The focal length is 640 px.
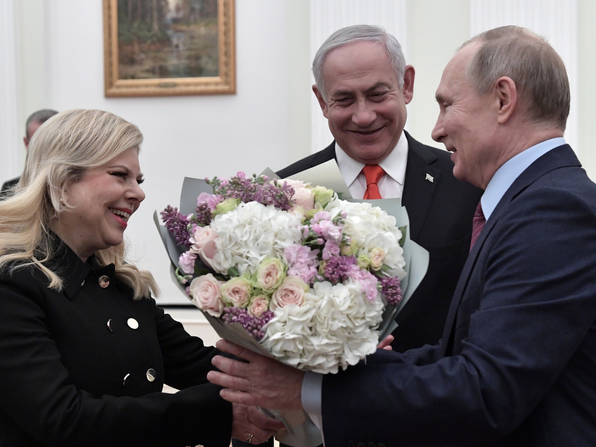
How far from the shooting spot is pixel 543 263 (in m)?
1.45

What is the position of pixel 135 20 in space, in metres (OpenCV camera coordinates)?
(-1.54, -1.93, 6.12)

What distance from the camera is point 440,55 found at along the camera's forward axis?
5.52 m

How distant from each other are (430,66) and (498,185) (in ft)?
13.2

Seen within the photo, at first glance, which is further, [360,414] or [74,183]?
[74,183]

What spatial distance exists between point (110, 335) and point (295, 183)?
0.77 m

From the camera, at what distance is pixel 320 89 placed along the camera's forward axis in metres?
2.73

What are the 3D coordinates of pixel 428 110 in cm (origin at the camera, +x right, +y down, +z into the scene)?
(113, -97, 553)

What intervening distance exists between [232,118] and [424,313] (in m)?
4.04

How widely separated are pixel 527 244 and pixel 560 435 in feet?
1.48

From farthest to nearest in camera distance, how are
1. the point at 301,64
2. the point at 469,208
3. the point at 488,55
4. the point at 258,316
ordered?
the point at 301,64 > the point at 469,208 > the point at 488,55 > the point at 258,316

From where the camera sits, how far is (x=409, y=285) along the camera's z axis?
1661mm

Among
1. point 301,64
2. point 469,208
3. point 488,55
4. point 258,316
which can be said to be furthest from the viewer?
point 301,64

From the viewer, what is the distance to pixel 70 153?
202 centimetres

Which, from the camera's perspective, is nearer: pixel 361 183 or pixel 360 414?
pixel 360 414

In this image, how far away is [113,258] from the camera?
2335 mm

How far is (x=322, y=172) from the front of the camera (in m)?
1.93

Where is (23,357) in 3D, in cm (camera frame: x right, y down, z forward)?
(-73, 36, 172)

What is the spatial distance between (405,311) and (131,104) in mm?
4524

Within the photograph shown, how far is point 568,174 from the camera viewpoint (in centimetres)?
160

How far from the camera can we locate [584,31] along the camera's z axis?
5363 mm

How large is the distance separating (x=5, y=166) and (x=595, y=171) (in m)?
5.35
